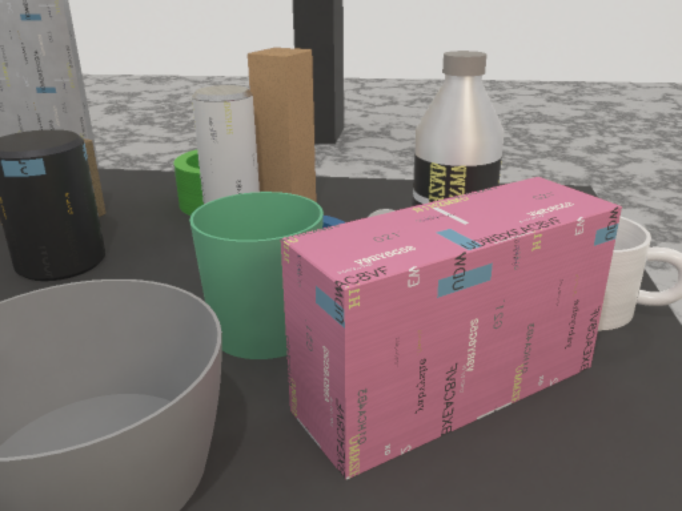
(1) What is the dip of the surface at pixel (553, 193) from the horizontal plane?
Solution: ~0 deg
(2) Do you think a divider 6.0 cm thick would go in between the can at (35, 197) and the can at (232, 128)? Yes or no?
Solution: yes
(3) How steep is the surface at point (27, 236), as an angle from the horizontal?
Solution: ~90 deg
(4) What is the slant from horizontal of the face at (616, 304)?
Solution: ~89 deg
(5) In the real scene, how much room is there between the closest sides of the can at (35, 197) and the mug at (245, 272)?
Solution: ~13.8 cm
